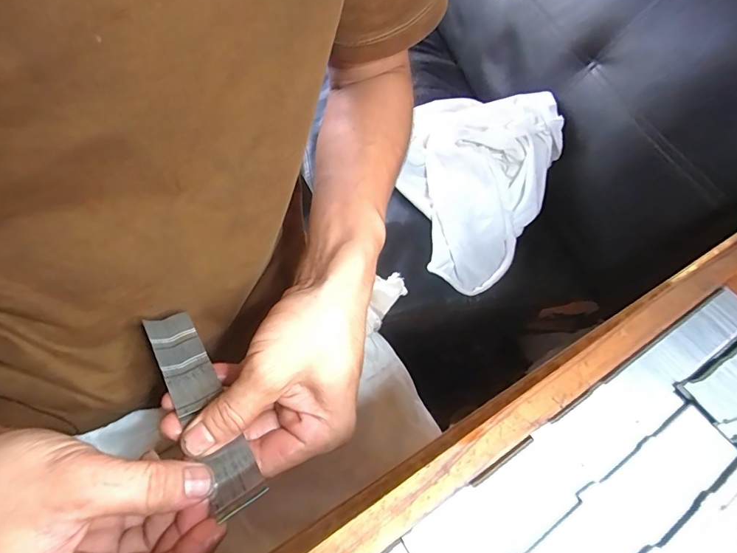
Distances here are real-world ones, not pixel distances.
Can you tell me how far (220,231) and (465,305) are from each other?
523 millimetres

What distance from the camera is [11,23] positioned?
0.155 meters

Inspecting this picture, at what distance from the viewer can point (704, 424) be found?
0.192m

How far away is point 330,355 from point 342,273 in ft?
0.162

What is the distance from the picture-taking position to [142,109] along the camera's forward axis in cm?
21.1

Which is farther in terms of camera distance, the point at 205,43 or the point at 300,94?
the point at 300,94

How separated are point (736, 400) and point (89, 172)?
1.111 feet

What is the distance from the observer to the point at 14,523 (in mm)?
169

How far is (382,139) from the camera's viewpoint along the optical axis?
1.066 feet

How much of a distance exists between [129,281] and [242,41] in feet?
0.579

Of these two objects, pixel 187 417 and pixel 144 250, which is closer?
pixel 187 417

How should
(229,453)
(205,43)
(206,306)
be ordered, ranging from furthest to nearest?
(206,306) → (229,453) → (205,43)

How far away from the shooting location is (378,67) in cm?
34.6

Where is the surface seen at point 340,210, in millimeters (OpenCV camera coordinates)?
(-20, -46, 290)

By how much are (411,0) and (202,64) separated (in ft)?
0.540

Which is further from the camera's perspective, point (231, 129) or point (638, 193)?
point (638, 193)

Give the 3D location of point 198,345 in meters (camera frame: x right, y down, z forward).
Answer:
(-0.115, 0.046, 0.276)

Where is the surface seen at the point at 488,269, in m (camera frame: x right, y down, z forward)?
(0.198, -0.013, 0.711)

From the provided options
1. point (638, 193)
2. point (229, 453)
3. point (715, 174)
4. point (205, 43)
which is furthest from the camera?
point (638, 193)

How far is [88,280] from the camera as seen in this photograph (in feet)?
0.893

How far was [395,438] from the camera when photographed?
0.448 meters

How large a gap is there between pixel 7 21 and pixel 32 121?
4.4 cm

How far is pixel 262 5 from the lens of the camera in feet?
0.701
